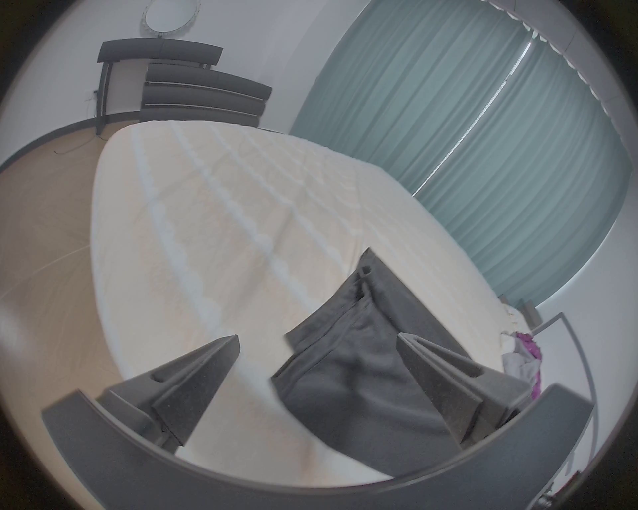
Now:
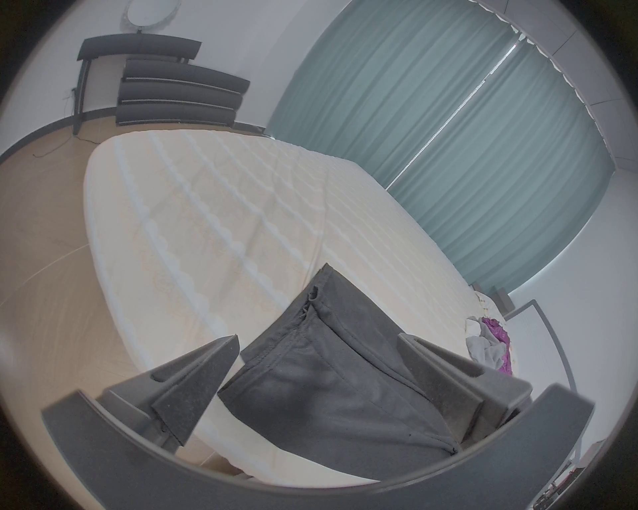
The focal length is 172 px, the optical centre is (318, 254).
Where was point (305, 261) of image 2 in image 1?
[344, 263]
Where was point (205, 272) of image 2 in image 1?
[220, 269]
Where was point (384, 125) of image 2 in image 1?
[408, 129]
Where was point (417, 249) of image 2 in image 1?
[450, 257]
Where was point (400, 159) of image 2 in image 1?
[426, 164]
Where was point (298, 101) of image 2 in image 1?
[320, 107]
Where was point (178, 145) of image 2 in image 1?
[200, 134]
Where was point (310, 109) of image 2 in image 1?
[333, 115]
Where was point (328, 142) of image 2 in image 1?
[351, 148]
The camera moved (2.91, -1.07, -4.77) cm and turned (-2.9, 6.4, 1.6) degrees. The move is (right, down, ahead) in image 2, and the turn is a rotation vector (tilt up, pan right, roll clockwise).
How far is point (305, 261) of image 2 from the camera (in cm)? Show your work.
Same point in image 1: (344, 263)
Lens distortion: small
Without the rotation = (344, 263) rotated by (2.9, -6.4, -1.6) degrees = (325, 254)
Parallax in x = 325 - 305 = 20 px
Pixels from centre = 325 - 318 = 7 px
Depth = (focal length · move right - pixels from centre · move ahead) / parallax = (172 · 2.91 - 7 · (-4.77)) / 20 = (500.52 - (-33.39)) / 20 = 533.91 / 20 = 26.7 cm
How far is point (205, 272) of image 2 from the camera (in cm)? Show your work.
Same point in image 1: (220, 269)
Lens distortion: too large to triangulate
Estimated depth ≈ 16.8 cm
